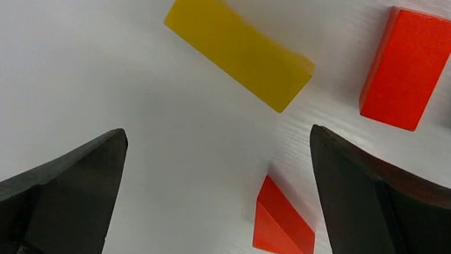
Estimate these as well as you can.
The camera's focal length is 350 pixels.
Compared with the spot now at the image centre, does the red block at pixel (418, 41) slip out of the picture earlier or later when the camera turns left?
Earlier
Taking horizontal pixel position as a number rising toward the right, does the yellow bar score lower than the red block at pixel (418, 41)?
Yes
